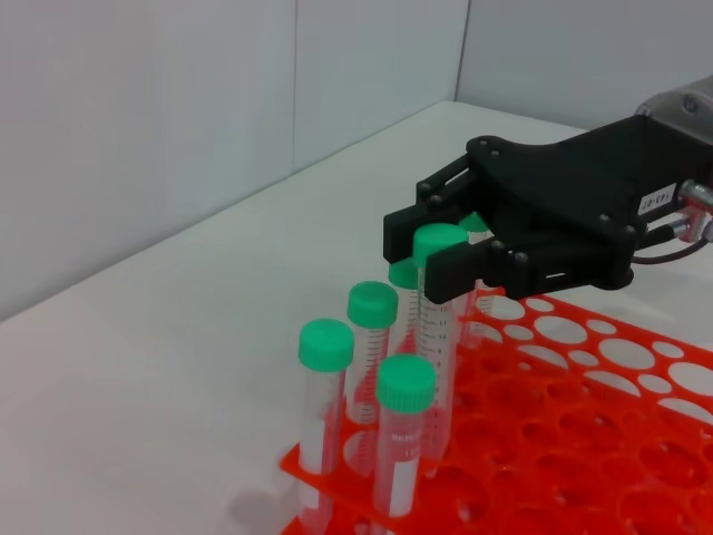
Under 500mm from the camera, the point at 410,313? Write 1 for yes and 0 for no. 1
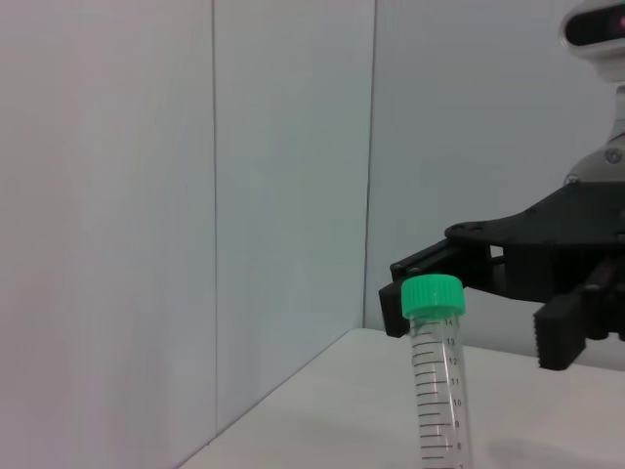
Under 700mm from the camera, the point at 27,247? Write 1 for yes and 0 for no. 1
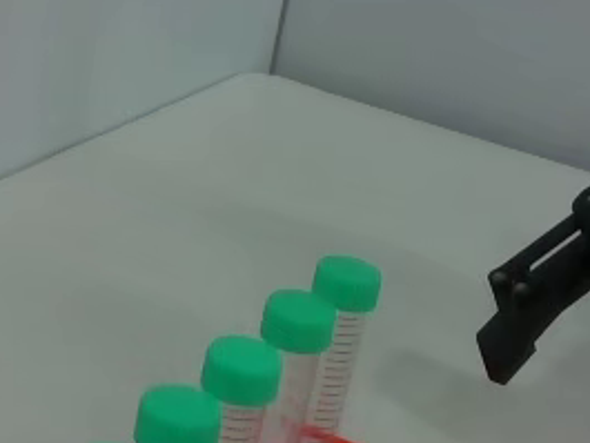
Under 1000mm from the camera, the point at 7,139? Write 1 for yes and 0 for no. 1
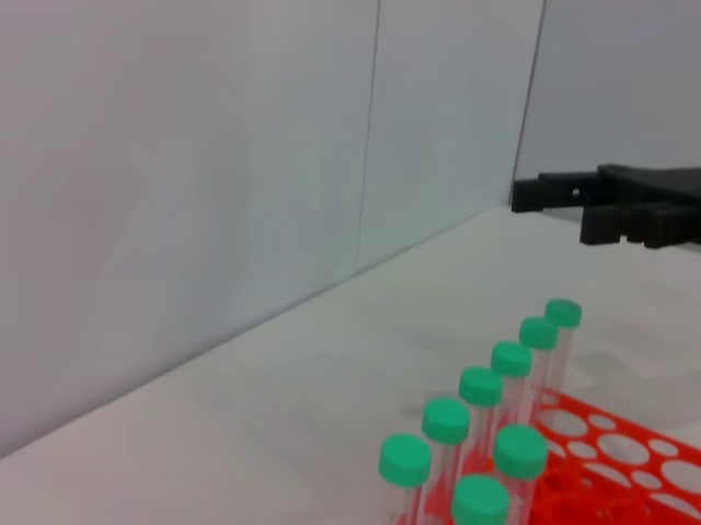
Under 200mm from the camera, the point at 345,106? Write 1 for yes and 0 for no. 0
